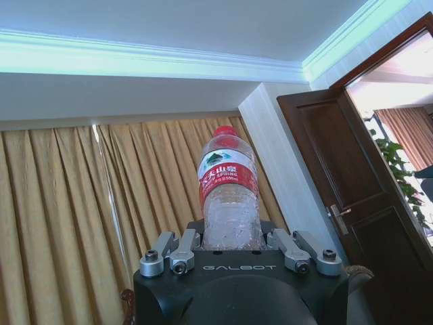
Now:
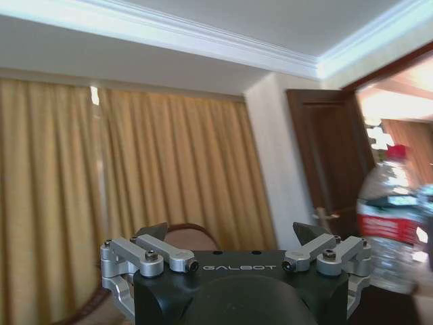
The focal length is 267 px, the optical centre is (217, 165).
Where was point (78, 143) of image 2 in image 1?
[86, 180]
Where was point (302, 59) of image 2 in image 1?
[288, 66]
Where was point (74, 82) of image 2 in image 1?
[74, 124]
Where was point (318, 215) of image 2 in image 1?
[330, 213]
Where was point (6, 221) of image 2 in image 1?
[27, 268]
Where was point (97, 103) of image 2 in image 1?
[98, 140]
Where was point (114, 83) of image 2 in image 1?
[112, 118]
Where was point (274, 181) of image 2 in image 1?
[281, 186]
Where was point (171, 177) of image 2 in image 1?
[180, 199]
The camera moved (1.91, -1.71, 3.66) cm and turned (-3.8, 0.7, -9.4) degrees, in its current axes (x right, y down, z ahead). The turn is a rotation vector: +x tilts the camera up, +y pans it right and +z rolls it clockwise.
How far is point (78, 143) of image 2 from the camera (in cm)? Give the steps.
Match in image 1: (86, 180)
Lens distortion: small
With the camera's turn undone = (86, 180) rotated by (3.8, -0.7, 9.4) degrees = (83, 140)
Disparity in x = 83 − 78 = 5 px, too small to triangulate
Estimated depth ≈ 210.7 cm
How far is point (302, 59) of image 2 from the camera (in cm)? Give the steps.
Match in image 1: (288, 66)
Lens distortion: small
With the camera's turn undone = (288, 66) rotated by (3.8, -0.7, 9.4) degrees = (303, 59)
Disparity in x = 303 − 302 = 1 px, too small to triangulate
Estimated depth ≈ 269.9 cm
